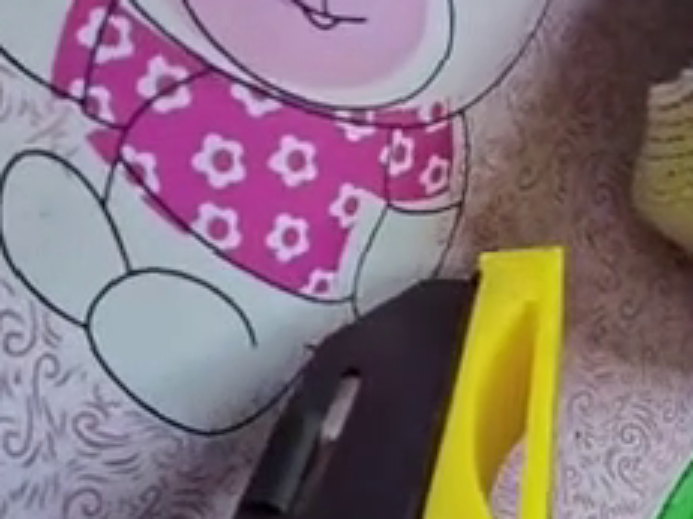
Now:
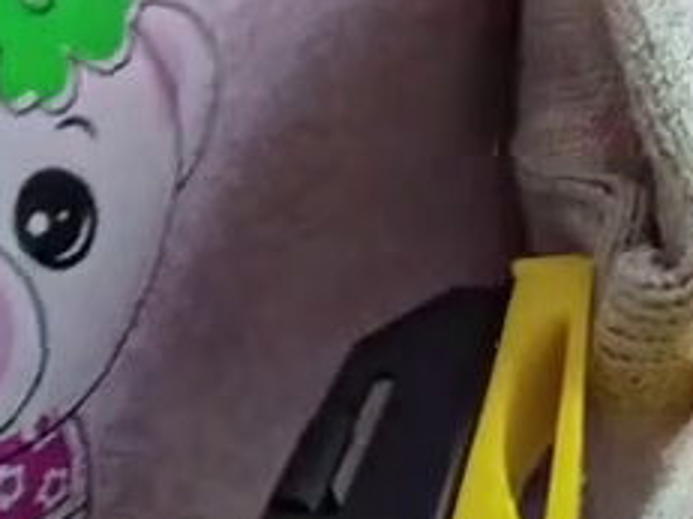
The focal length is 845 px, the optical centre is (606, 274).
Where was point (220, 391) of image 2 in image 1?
[583, 139]
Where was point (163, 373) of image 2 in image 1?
[538, 103]
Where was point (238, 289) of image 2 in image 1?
[609, 51]
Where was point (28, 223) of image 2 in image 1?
out of view
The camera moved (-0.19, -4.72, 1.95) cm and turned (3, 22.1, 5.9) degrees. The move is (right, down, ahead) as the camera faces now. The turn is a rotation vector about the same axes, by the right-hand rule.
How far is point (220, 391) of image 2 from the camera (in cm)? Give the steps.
Same point in image 1: (583, 139)
Lens distortion: too large to triangulate
Depth ≈ 18.7 cm
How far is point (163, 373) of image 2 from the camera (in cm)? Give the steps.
Same point in image 1: (538, 103)
Lens distortion: too large to triangulate
Depth ≈ 16.7 cm
